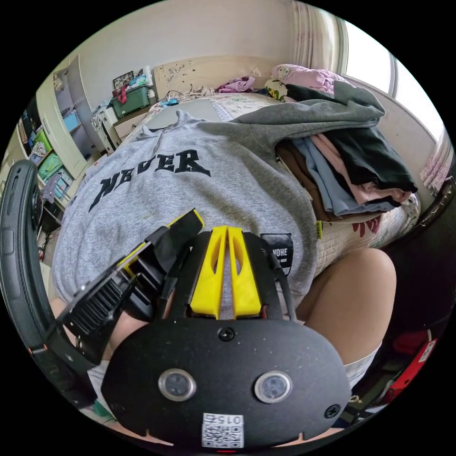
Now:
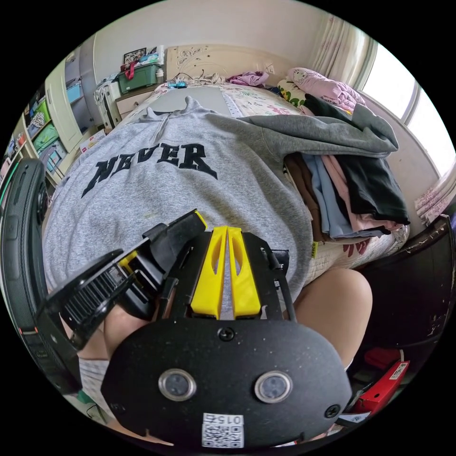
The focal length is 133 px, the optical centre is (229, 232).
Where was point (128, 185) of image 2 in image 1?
[129, 195]
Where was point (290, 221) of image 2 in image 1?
[289, 205]
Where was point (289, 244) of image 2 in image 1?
[290, 227]
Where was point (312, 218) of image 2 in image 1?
[311, 198]
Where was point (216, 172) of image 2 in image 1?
[209, 170]
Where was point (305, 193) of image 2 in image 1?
[301, 175]
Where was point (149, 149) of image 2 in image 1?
[147, 162]
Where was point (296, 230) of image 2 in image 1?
[297, 212]
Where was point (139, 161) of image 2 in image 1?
[138, 172]
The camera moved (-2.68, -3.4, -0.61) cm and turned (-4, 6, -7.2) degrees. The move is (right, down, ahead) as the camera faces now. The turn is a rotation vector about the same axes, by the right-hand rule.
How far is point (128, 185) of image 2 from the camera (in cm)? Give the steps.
In image 1: (129, 195)
Lens distortion: too large to triangulate
Depth by eye ≈ 22.5 cm
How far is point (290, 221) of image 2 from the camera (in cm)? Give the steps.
In image 1: (289, 205)
Lens distortion: too large to triangulate
Depth by eye ≈ 24.7 cm
